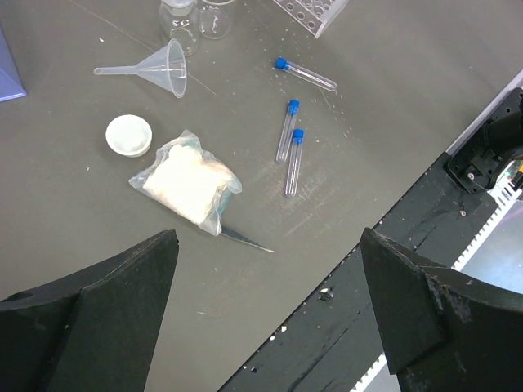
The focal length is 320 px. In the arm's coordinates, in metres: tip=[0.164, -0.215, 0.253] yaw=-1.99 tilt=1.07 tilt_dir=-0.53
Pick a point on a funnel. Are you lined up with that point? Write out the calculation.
Funnel: pixel (164, 69)
Spot straight below the gripper: (228, 249)
Gap right in the image ≈ -0.077 m
Gap up in the image ≈ 0.188 m
Image right, in the arm's axes = (cos(yaw), sin(yaw)) = (cos(-1.99), sin(-1.99)) = (-0.407, -0.913)
Image up, in the arm's axes = (-sin(yaw), cos(yaw)) = (0.913, -0.407)
Move = gap right × image right + gap up × image up = -0.077 × (-0.407, -0.913) + 0.188 × (0.913, -0.407) = (0.203, -0.006) m
Target = tip + move = (0.164, -0.215) + (0.203, -0.006) = (0.367, -0.221) m
Length of the move = √(0.203² + (-0.006)²) = 0.203 m
Lined up (within 0.02 m)? 0.203 ≥ 0.02, so no
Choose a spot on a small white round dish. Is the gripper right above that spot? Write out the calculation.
Small white round dish: pixel (127, 134)
Spot straight below the gripper: (228, 249)
Gap right in the image ≈ -0.114 m
Gap up in the image ≈ 0.120 m
Image right, in the arm's axes = (cos(yaw), sin(yaw)) = (cos(-1.99), sin(-1.99)) = (-0.407, -0.913)
Image up, in the arm's axes = (-sin(yaw), cos(yaw)) = (0.913, -0.407)
Move = gap right × image right + gap up × image up = -0.114 × (-0.407, -0.913) + 0.120 × (0.913, -0.407) = (0.156, 0.055) m
Target = tip + move = (0.164, -0.215) + (0.156, 0.055) = (0.320, -0.160) m
Length of the move = √(0.156² + 0.055²) = 0.165 m
Lined up (within 0.02 m)? 0.165 ≥ 0.02, so no
